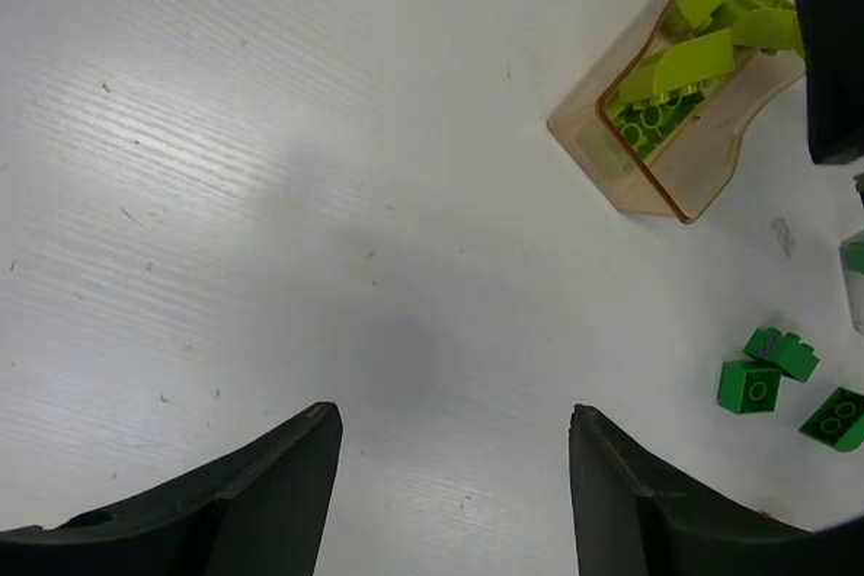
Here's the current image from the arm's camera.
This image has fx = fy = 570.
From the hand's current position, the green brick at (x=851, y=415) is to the right.
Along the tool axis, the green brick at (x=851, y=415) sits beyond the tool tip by 14.9 centimeters.
